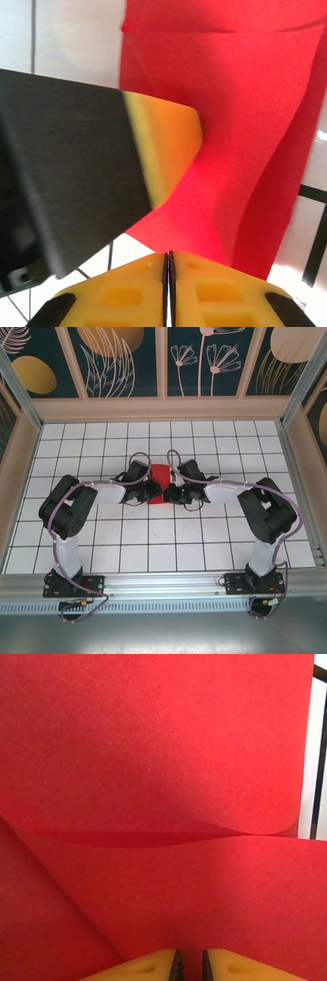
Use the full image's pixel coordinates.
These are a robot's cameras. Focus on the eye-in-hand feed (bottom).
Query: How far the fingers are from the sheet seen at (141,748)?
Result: 0.056 m
